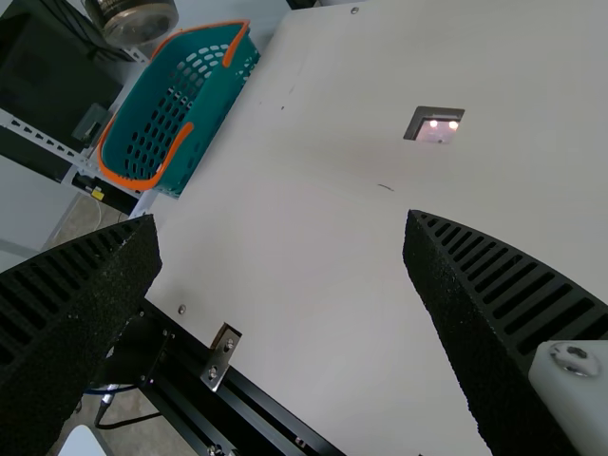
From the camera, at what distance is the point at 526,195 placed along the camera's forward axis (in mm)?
373

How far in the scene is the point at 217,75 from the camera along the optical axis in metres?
0.660

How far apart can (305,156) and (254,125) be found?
0.147 meters

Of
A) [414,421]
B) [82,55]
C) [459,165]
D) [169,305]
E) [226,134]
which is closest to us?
[414,421]

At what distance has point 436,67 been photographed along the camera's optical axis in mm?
494

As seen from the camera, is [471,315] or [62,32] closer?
[471,315]

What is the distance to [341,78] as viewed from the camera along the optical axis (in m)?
0.581

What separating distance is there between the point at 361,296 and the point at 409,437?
5.70 inches

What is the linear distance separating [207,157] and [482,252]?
0.647 m

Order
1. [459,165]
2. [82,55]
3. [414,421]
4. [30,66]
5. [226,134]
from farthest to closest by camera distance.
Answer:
[82,55], [30,66], [226,134], [459,165], [414,421]

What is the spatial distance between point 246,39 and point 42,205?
2249 millimetres

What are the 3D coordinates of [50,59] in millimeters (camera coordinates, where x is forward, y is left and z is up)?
(1066, 734, 487)

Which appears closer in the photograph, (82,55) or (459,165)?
(459,165)

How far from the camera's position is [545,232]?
35.1 cm

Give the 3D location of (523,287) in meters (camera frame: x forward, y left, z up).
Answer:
(0.074, -0.044, -0.012)

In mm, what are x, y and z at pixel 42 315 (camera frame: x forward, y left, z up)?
(71, 51, -17)

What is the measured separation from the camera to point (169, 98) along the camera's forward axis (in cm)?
85.6

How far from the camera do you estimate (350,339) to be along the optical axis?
0.409m

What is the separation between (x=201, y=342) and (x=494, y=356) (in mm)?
497

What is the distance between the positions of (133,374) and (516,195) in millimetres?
548

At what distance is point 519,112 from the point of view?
41.1 centimetres

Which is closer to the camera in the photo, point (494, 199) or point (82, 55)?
point (494, 199)

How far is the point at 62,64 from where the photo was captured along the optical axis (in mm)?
1086
